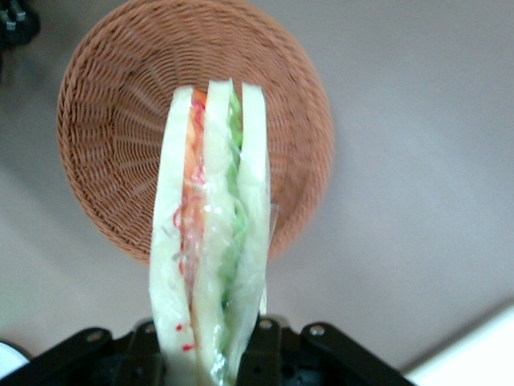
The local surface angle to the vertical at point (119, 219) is 35 degrees.
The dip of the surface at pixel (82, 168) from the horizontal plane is 59 degrees.
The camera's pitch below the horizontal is 74 degrees.
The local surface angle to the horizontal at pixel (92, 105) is 66 degrees.
